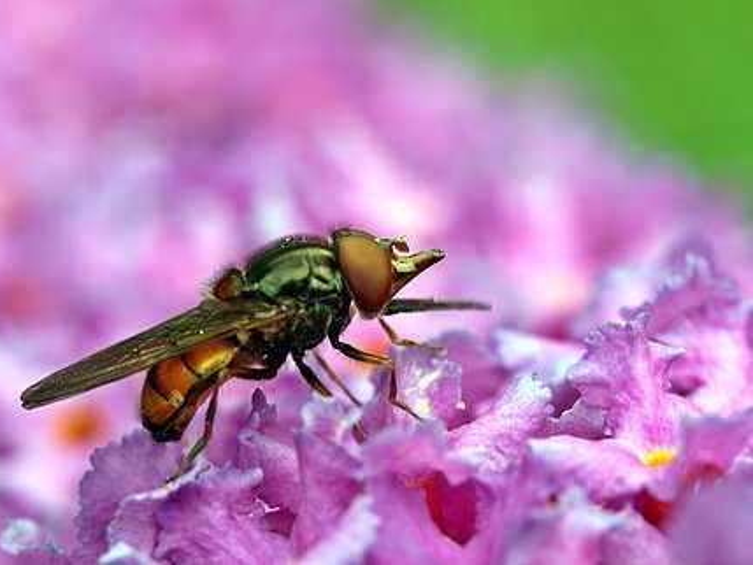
What's the z-distance of the fly from the camera? Answer in a sentence. Judging by eye, the fly is 7.0 cm from the camera.
5 cm — is pixel <727, 358> closer than that to the camera? (yes/no) No
At what distance from the camera does the purple flower petal located at <629, 385> appear? Answer in a sentence. From the viewpoint of this photo, the purple flower petal located at <629, 385> is 6.6 cm away.
please estimate depth for pixel <9, 474>
Answer in a sentence. Judging by eye, pixel <9, 474> is 8.8 cm from the camera.
Depth to pixel <271, 264>, please. Answer in a sentence. In camera coordinates, pixel <271, 264> has a depth of 7.0 cm.
Pixel <388, 451> is how far from the camera? Answer in a sentence. The camera sees pixel <388, 451> at a depth of 6.3 cm.
